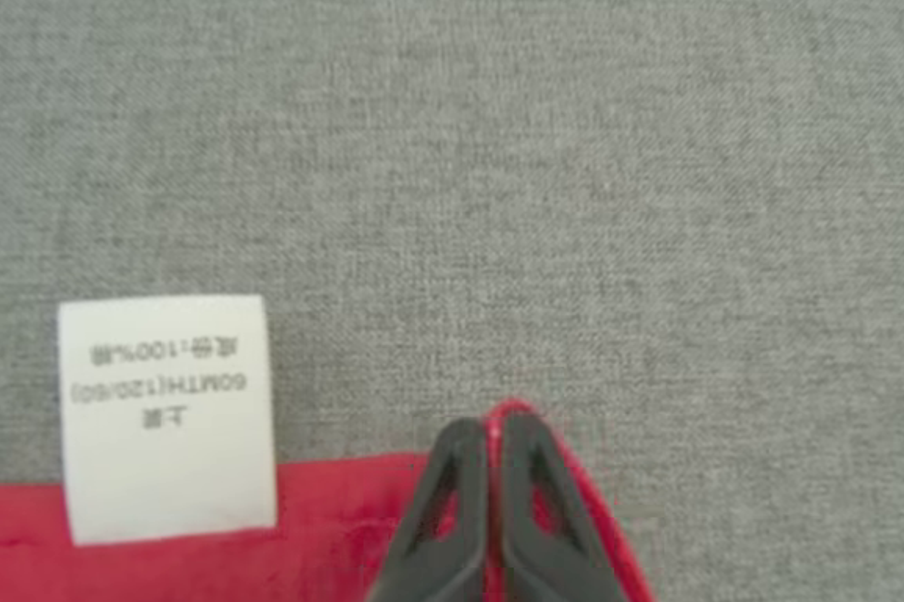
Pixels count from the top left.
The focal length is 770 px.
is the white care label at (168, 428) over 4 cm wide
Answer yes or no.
no
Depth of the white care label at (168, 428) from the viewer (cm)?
10.0 cm
